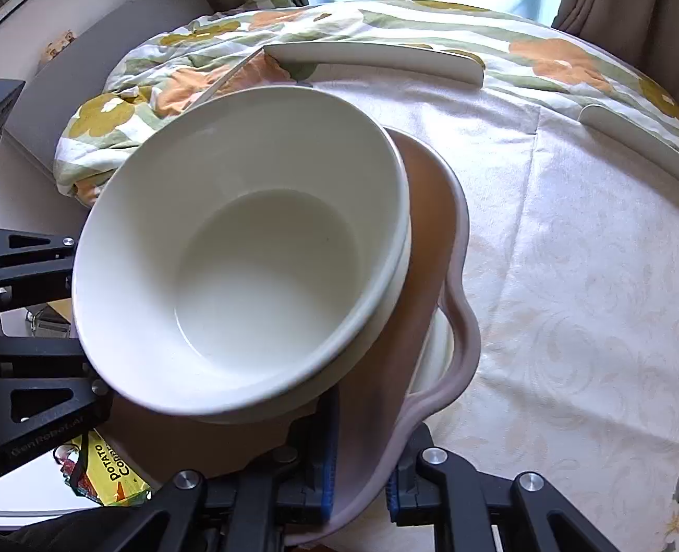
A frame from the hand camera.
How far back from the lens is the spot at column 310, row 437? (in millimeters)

around 78 millimeters

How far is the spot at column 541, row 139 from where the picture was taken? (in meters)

around 0.21 meters

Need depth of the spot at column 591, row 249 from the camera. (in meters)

around 0.17 meters

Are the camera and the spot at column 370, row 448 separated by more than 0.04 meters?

yes

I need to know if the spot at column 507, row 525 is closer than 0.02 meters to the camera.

no

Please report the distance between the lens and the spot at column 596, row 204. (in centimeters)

around 18 centimeters

